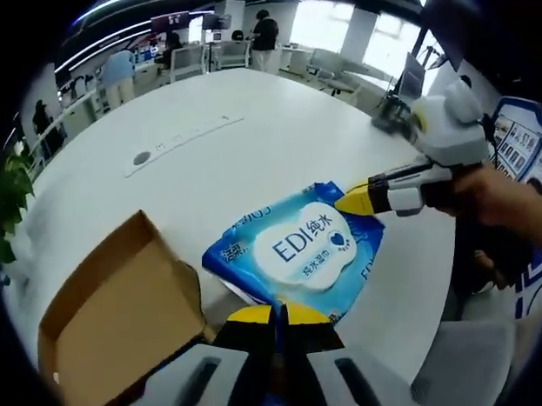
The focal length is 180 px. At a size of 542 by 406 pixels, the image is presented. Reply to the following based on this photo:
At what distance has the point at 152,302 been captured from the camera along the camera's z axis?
0.150 metres

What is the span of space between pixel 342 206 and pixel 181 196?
0.218 metres

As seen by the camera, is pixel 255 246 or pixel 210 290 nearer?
pixel 255 246

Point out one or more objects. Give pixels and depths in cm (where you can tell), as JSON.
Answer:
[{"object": "brown cardboard shoe box", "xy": [115, 318]}, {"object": "white round worktop", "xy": [254, 157], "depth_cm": 31.2}]

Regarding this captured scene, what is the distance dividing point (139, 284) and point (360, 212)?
26.0 centimetres

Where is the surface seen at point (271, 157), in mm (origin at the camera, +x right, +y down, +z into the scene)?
(1, -80, 317)

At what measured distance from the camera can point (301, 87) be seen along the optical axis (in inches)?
25.54

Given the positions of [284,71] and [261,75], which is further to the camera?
[284,71]

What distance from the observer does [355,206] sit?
0.175 metres

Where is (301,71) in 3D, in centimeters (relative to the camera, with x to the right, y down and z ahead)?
(63.8, -302.1, 336.4)

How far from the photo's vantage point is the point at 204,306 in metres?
0.163

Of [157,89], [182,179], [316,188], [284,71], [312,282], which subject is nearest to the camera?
[312,282]

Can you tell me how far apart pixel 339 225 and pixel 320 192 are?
0.046 meters

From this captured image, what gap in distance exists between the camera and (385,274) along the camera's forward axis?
0.202 m

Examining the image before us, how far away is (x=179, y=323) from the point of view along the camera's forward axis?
14.4cm

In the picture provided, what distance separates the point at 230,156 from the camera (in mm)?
308

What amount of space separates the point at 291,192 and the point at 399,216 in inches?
6.18

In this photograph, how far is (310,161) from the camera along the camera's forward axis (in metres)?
0.324
